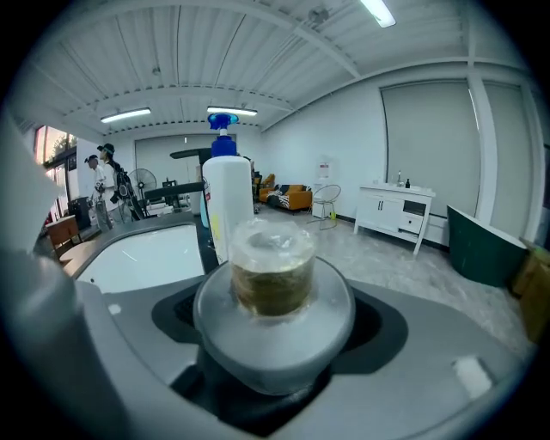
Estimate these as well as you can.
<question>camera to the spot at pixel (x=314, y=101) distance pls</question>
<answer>247.5 centimeters, roughly.</answer>
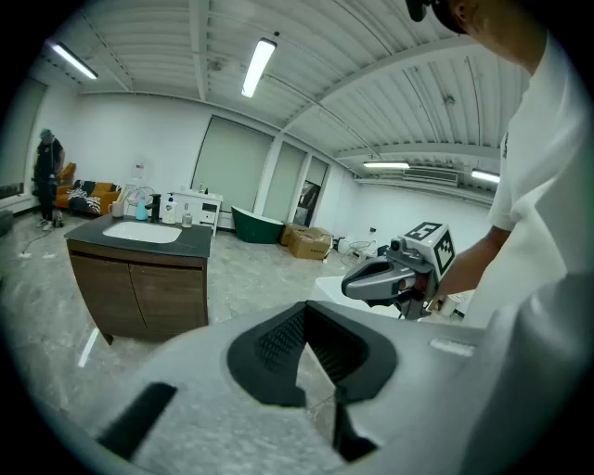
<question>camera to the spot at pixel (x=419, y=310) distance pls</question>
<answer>18.3 centimeters, roughly.</answer>
